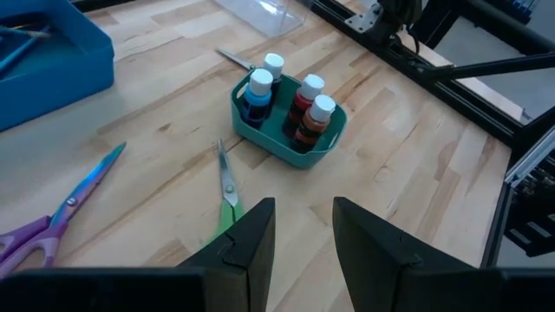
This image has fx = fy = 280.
the small teal tray @ (264, 139) distance from fingertips:
10.7 in.
end-effector offset to the green scissors @ (231, 212):
2.7 in left, 4.7 in down and 7.7 in forward.
